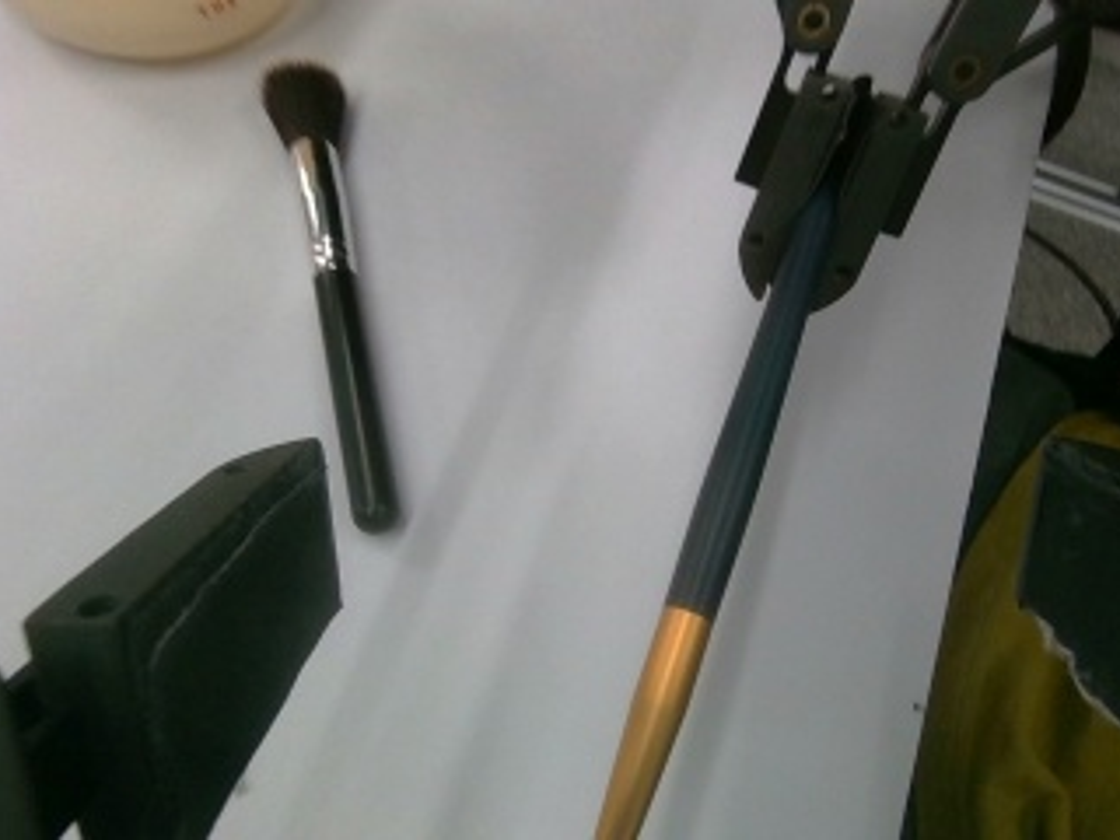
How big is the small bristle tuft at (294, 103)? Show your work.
True span ≈ 2.3 cm
Opposite edges: (264, 103), (344, 103)
Span in the image = 344 − 264 = 80 px
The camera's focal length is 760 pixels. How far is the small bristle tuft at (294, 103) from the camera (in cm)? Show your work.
Depth = focal length × true span ÷ span in the image = 760 × 2.3 ÷ 80 = 21.8 cm
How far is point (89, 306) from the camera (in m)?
0.207
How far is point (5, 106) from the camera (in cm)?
23.0
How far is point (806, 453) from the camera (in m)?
0.215
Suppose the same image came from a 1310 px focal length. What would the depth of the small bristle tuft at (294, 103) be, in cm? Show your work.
Depth = focal length × true span ÷ span in the image = 1310 × 2.3 ÷ 80 = 37.7 cm
